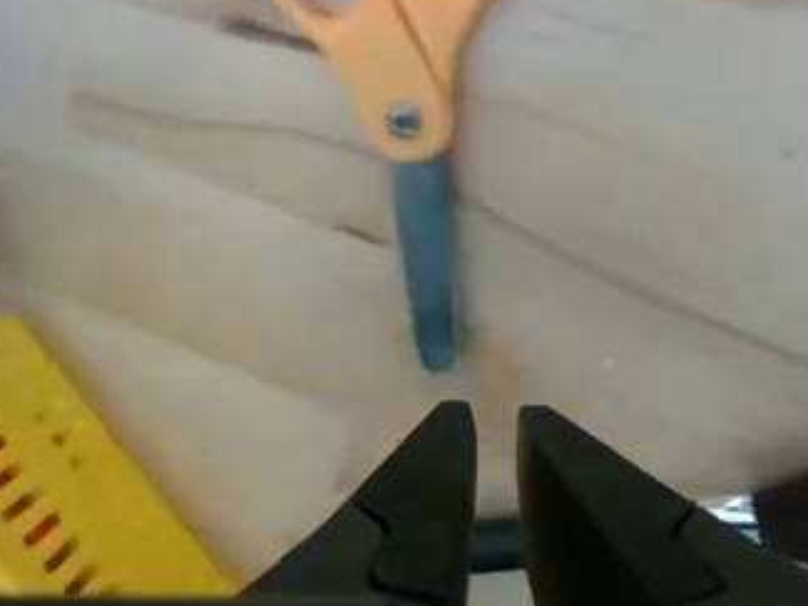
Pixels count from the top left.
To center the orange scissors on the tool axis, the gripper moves one inch left and two inches up.
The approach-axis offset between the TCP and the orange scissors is three inches.
